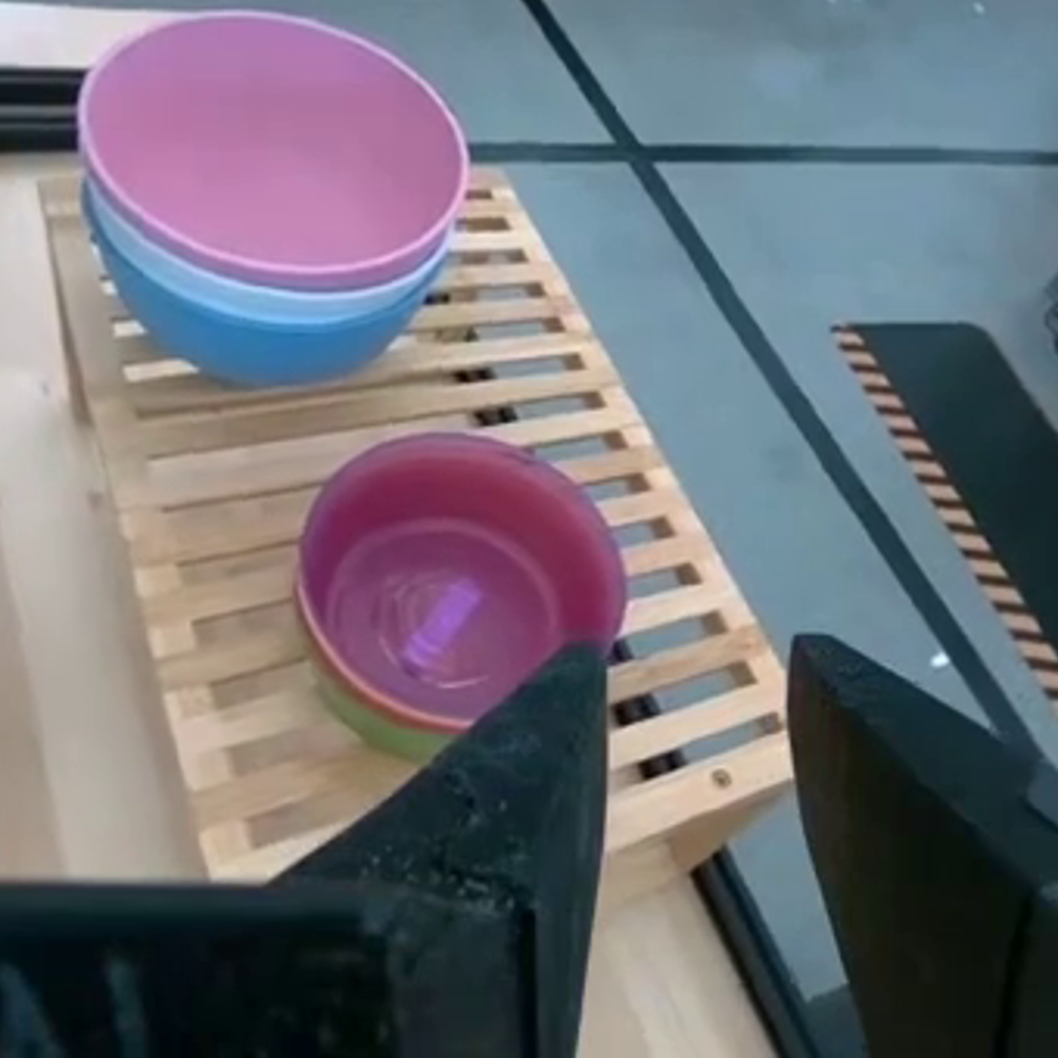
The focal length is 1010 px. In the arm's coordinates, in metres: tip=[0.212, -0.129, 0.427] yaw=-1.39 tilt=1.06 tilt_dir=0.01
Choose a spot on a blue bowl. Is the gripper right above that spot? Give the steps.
Blue bowl: at (256, 353)
Going straight down, the gripper lands: below the picture
Offset right in the picture ~ -0.085 m
Offset up in the picture ~ 0.239 m
Picture right, in the arm's axes = (cos(yaw), sin(yaw)) = (cos(-1.39), sin(-1.39)) = (0.180, -0.984)
Picture up, in the arm's axes = (-sin(yaw), cos(yaw)) = (0.984, 0.180)
Move = offset right * picture right + offset up * picture up = -0.085 * (0.180, -0.984) + 0.239 * (0.984, 0.180) = (0.220, 0.127) m
Target = tip + move = (0.212, -0.129) + (0.220, 0.127) = (0.432, -0.002) m
Distance to move = sqrt(0.220**2 + 0.127**2) = 0.254 m
Lined up (within 0.02 m)? 0.254 >= 0.02, so no
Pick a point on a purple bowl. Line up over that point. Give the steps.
Purple bowl: at (269, 138)
Going straight down, the gripper lands: below the picture
Offset right in the picture ~ -0.104 m
Offset up in the picture ~ 0.346 m
Picture right, in the arm's axes = (cos(yaw), sin(yaw)) = (cos(-1.39), sin(-1.39)) = (0.180, -0.984)
Picture up, in the arm's axes = (-sin(yaw), cos(yaw)) = (0.984, 0.180)
Move = offset right * picture right + offset up * picture up = -0.104 * (0.180, -0.984) + 0.346 * (0.984, 0.180) = (0.322, 0.165) m
Target = tip + move = (0.212, -0.129) + (0.322, 0.165) = (0.534, 0.036) m
Distance to move = sqrt(0.322**2 + 0.165**2) = 0.362 m
Lined up already (within 0.02 m)? 0.362 >= 0.02, so no
